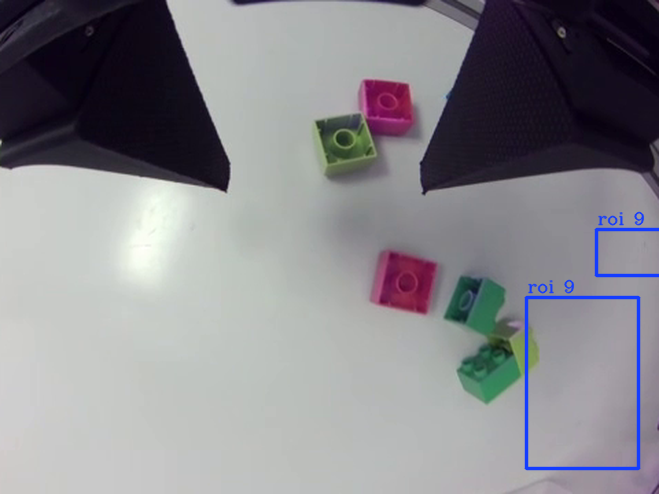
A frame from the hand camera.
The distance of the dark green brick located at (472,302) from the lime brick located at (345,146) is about 12 centimetres.
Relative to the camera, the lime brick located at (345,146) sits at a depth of 18 centimetres.
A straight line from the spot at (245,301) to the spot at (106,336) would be 11 centimetres long.
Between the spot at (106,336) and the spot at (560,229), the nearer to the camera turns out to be the spot at (106,336).
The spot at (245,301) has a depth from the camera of 18 centimetres.
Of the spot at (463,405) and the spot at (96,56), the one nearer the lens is the spot at (96,56).
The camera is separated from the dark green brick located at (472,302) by 17 centimetres.
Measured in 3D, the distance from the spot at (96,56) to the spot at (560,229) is 30 centimetres.
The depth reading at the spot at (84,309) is 17 centimetres.
